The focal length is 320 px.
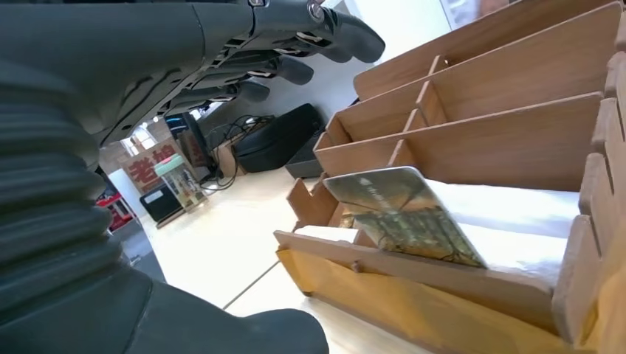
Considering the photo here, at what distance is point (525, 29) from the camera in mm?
193

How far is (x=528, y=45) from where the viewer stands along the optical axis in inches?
6.75

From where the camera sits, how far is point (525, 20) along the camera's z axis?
19.1 centimetres

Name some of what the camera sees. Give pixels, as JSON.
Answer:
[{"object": "picture-printed key card", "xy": [402, 213]}, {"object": "box", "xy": [413, 302]}]
